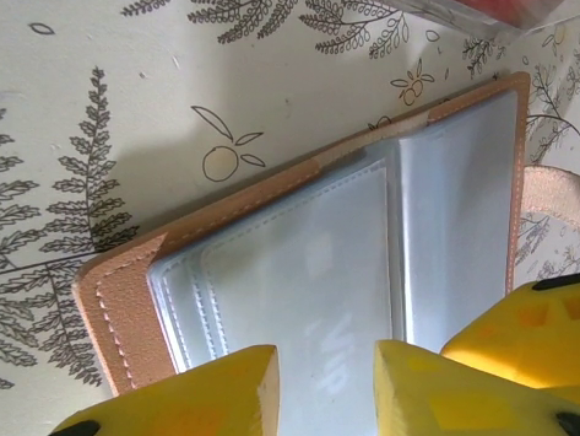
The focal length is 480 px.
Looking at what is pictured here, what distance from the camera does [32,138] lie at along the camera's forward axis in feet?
0.259

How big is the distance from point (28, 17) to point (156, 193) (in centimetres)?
3.7

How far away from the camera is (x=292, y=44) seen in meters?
0.105

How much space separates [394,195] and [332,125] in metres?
0.033

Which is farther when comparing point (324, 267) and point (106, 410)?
point (324, 267)

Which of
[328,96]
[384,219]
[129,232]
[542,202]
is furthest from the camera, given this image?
[542,202]

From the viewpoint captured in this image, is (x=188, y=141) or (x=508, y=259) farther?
(x=508, y=259)

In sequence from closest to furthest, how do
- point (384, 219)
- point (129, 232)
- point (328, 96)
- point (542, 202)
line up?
point (129, 232), point (328, 96), point (384, 219), point (542, 202)

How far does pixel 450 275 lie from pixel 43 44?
149mm

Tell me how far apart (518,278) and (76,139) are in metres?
0.210

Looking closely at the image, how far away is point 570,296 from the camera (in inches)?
5.01

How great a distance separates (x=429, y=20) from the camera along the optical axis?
0.129 metres

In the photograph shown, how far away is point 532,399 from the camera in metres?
0.066

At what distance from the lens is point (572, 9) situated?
0.135 metres

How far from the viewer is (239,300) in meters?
0.112

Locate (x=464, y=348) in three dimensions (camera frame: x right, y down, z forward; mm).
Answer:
(46, 34, 125)

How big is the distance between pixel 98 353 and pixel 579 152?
0.236 metres

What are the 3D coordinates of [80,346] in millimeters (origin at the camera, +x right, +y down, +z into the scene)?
(-40, 25, 96)

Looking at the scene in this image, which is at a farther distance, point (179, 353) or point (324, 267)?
point (324, 267)

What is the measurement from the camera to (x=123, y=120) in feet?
0.286

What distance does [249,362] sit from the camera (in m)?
0.083

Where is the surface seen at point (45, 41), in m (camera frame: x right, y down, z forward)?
(-0.038, -0.028, 0.076)

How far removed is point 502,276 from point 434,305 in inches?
1.99
